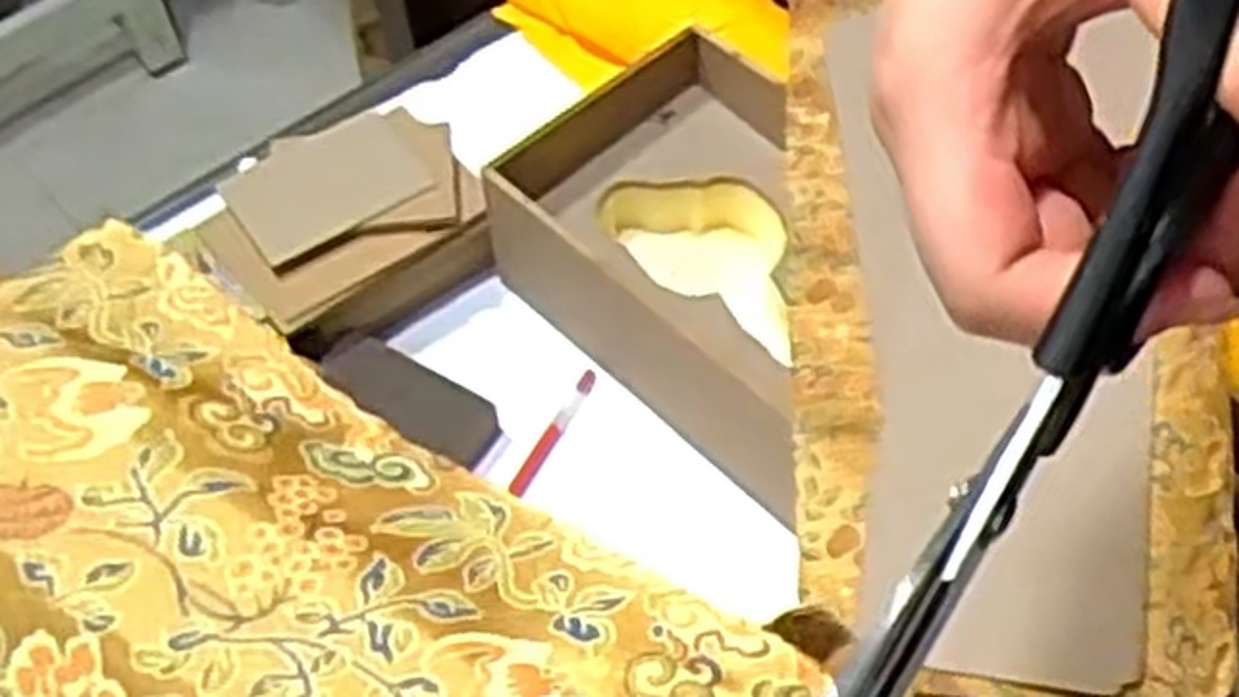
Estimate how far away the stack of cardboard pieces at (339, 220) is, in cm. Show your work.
Endpoints: (219, 273), (449, 129)
True size ≈ 15.0 cm
Size in the image = √((449 − 219)² + (273 − 129)²) = 271 px
Focal length ≈ 1390 px
Distance = focal length × true size ÷ size in the image = 1390 × 15.0 ÷ 271 = 76.9 cm
